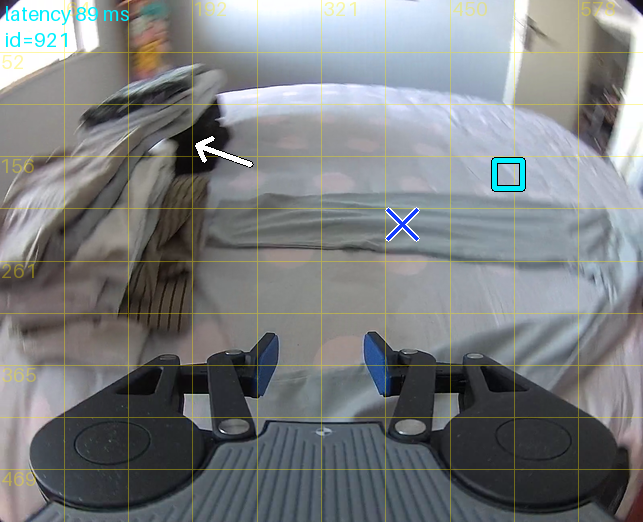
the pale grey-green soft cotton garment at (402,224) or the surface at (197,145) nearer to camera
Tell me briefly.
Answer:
The pale grey-green soft cotton garment at (402,224) is the nearer one.
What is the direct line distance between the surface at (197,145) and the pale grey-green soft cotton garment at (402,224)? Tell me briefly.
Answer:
40.6cm or so.
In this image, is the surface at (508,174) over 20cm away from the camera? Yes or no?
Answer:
yes
